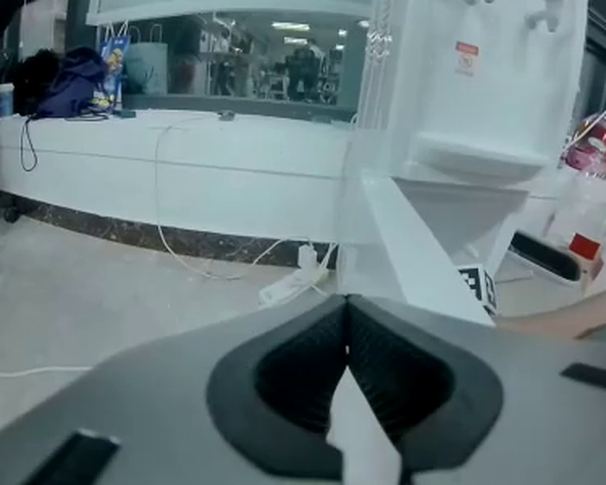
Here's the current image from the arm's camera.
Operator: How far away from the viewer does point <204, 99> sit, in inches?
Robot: 30.4
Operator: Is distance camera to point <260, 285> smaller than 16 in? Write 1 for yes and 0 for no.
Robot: 0
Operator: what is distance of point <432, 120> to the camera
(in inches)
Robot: 10.0
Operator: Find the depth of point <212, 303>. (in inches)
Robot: 24.4
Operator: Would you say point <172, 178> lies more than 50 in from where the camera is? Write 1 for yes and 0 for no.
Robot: 0
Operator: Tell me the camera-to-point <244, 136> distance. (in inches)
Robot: 20.9
